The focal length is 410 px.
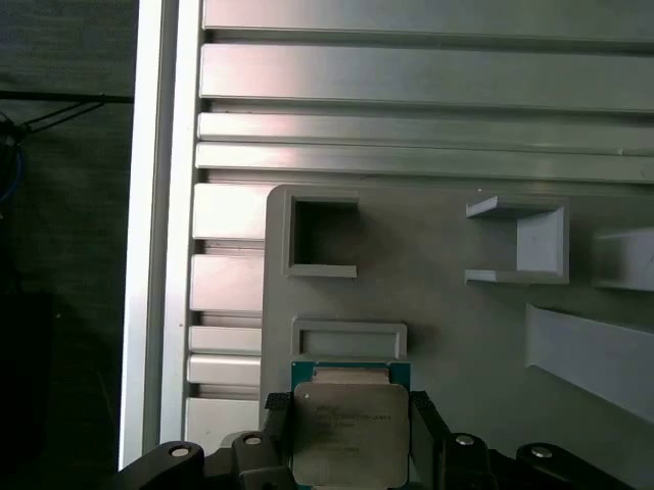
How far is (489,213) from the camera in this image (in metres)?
0.203

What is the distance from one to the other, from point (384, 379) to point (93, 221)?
1135mm

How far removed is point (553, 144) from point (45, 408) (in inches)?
50.80

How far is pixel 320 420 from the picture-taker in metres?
0.147

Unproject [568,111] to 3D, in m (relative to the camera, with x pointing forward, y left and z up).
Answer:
(0.226, -0.137, 0.077)

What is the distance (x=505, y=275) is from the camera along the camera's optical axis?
18.0 centimetres

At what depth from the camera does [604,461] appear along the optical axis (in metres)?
0.213

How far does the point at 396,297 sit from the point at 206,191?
120mm

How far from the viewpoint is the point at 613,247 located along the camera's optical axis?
20.5cm

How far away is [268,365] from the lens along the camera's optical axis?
216 millimetres

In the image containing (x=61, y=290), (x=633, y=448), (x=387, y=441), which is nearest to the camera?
(x=387, y=441)

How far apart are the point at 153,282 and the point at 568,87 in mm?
258

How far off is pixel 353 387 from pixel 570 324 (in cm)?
10.8

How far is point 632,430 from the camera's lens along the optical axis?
21.4cm

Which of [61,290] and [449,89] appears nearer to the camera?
[449,89]

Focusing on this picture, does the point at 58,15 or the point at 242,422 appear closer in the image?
the point at 242,422

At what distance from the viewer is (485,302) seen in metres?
0.216

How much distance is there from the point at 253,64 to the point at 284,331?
0.491ft

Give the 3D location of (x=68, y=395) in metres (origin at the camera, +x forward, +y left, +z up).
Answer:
(1.056, 0.674, -0.385)

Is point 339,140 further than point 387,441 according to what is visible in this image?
Yes

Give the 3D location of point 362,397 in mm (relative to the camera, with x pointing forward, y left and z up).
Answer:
(148, -14, -54)

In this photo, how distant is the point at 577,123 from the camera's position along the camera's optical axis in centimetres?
22.6

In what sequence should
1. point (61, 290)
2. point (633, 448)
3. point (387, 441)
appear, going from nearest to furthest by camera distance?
point (387, 441) → point (633, 448) → point (61, 290)
